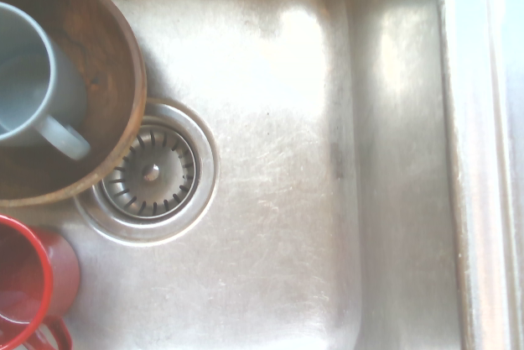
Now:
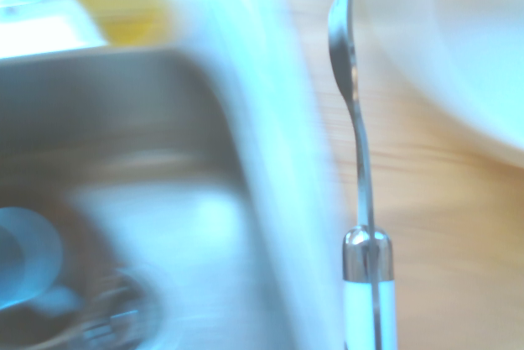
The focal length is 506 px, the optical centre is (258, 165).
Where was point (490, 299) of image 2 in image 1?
out of view
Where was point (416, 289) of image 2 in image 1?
out of view
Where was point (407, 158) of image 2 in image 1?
out of view
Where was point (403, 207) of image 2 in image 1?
out of view
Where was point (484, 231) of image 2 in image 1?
out of view
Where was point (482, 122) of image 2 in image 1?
out of view
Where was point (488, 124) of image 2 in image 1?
out of view
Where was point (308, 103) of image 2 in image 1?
out of view
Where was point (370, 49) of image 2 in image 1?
out of view
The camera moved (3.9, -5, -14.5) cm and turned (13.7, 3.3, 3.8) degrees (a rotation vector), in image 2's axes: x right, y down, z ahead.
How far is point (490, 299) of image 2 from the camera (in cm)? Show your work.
Match in image 1: out of view, so can't triangulate
Depth ≈ 34.8 cm
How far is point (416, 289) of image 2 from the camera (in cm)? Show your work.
Match in image 1: out of view, so can't triangulate
Depth ≈ 35.0 cm
